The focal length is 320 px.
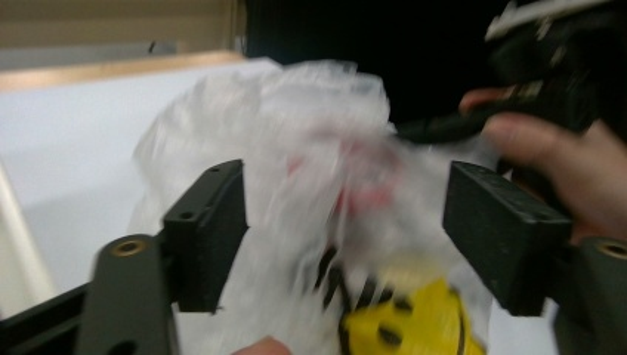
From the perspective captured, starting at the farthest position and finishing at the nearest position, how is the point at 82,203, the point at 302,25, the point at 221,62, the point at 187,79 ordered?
1. the point at 302,25
2. the point at 221,62
3. the point at 187,79
4. the point at 82,203

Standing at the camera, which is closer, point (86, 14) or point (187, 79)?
point (187, 79)

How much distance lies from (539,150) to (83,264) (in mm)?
262

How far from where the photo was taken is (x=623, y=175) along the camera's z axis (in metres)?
0.161

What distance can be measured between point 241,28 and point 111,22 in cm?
59.7

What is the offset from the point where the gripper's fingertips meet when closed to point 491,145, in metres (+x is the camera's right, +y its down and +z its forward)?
(0.091, -0.025, 0.066)

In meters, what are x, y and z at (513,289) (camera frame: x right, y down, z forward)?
(0.045, 0.025, 0.072)

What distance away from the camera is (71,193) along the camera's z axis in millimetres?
229

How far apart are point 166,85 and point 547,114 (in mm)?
376

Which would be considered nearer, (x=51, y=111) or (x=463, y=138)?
(x=463, y=138)

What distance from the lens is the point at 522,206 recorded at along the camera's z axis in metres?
0.074

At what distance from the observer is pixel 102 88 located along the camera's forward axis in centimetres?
35.1

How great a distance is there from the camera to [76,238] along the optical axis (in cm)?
20.1

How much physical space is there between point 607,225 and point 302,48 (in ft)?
3.993

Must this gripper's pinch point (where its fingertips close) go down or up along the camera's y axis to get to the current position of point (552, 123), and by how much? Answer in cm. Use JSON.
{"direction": "up", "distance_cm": 3.6}

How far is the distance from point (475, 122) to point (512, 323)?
132 mm

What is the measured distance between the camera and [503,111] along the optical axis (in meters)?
0.185

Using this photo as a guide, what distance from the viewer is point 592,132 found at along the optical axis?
16.8 cm

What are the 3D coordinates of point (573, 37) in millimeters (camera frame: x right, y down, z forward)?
(135, -73, 166)

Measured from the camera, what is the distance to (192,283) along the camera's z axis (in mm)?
71

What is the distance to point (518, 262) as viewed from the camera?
0.070 m

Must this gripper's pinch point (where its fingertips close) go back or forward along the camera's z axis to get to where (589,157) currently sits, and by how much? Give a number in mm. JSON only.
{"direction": "forward", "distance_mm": 49}

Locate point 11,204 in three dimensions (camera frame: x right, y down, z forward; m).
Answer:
(-0.112, 0.010, 0.118)

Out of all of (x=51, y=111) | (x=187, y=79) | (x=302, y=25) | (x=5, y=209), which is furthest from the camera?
(x=302, y=25)

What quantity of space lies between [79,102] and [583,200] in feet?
1.366

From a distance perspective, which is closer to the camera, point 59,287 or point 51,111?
point 59,287

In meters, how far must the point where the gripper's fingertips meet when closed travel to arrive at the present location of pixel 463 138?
0.119
